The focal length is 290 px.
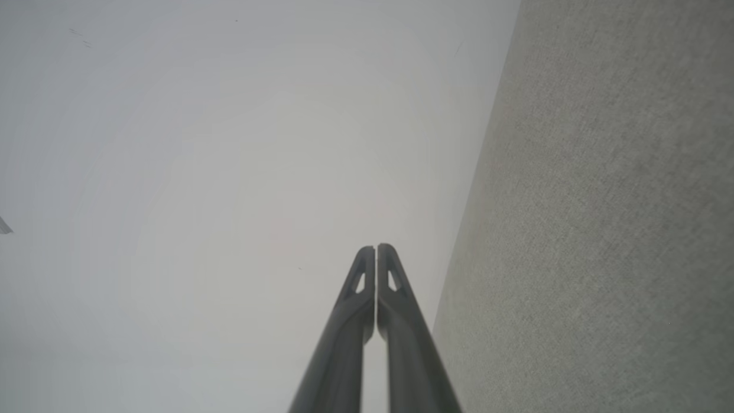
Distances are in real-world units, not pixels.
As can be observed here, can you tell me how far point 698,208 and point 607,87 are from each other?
0.084 metres

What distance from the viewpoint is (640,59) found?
0.139m

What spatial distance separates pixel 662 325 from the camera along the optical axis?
12.8 centimetres

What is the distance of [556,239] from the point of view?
20.5cm

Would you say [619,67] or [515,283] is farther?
[515,283]

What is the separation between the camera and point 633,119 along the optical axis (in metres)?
0.143

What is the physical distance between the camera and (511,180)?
282mm

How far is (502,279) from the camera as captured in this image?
11.35 inches

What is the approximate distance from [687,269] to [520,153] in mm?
165

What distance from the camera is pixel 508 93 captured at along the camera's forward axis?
307mm

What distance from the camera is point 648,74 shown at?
135 mm

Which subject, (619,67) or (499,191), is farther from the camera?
(499,191)

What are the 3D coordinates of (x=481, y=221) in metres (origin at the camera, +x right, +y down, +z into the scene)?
(0.144, 0.019, 0.364)

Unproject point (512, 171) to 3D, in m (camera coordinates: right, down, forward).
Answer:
(0.142, -0.034, 0.280)

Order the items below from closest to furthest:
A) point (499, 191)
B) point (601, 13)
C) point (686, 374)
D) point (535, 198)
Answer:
point (686, 374) < point (601, 13) < point (535, 198) < point (499, 191)

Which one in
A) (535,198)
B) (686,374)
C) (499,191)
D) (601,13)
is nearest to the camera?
(686,374)

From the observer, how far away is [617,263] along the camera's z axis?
0.153m

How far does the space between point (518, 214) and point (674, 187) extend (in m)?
0.141

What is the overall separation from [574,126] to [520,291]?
14.2cm

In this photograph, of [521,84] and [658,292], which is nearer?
[658,292]

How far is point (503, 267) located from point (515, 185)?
0.269 ft

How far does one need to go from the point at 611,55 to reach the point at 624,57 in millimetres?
11

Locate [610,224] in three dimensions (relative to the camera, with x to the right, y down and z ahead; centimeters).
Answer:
(13.5, 1.0, 15.7)
